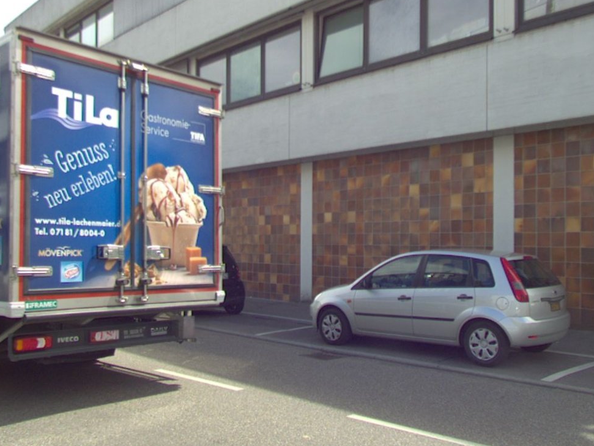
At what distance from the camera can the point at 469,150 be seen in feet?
39.1

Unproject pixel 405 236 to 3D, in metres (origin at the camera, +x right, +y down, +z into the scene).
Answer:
(2.28, 0.27, 12.95)

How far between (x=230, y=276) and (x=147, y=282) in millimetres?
948

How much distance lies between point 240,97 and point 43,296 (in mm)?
2570

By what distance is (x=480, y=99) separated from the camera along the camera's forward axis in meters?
11.1

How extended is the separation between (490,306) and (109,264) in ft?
16.2

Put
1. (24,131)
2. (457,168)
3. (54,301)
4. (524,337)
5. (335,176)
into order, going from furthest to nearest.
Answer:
(335,176), (457,168), (524,337), (24,131), (54,301)

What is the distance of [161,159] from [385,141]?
8167mm

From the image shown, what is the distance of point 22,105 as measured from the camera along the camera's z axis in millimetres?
4816

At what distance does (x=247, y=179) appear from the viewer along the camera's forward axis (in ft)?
19.2

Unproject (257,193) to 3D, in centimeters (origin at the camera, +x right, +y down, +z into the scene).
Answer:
(-40, -28, 596)

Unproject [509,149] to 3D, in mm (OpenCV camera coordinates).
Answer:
(3861, -1292, 11291)

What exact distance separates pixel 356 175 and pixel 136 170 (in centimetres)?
950

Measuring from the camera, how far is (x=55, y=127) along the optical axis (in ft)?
14.6

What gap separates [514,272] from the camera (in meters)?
7.78

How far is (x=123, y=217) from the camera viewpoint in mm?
4768

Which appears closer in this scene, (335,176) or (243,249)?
(243,249)

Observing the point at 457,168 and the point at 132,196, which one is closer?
the point at 132,196

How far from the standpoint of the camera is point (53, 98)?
4510 millimetres

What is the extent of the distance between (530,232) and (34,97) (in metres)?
8.85

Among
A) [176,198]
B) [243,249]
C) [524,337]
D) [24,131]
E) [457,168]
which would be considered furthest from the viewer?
[457,168]

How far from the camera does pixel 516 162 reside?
1121 centimetres

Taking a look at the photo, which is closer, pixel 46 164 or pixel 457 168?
pixel 46 164
